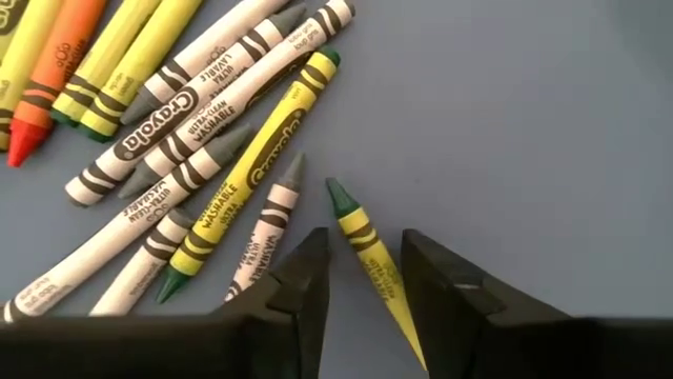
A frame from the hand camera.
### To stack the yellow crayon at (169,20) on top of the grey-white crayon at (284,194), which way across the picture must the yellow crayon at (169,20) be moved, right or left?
right

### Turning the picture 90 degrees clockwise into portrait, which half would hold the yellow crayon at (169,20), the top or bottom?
top

